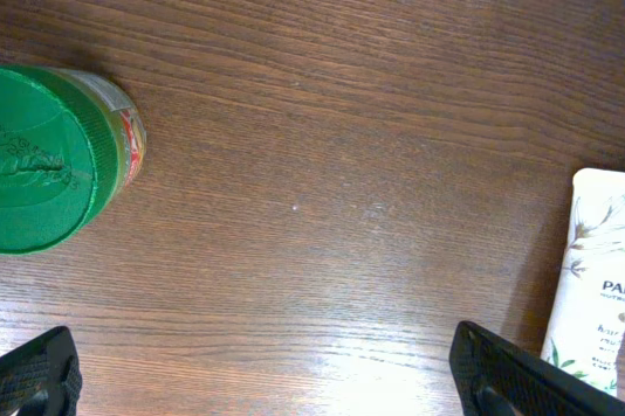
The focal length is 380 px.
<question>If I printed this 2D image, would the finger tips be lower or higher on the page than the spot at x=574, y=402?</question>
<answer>higher</answer>
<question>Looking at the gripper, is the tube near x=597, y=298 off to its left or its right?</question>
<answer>right</answer>
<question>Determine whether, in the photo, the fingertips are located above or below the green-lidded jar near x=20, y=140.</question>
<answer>below</answer>
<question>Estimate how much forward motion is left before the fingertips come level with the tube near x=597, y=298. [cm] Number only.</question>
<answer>11.7</answer>
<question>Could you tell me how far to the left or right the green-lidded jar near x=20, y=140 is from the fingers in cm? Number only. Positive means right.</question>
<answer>-8.2</answer>
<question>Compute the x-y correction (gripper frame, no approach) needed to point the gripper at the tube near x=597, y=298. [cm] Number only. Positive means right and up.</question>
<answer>20.7, -8.0</answer>
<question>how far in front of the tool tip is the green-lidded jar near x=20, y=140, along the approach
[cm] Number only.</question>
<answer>5.3</answer>
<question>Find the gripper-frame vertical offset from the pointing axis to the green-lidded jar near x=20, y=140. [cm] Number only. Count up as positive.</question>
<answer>3.8</answer>
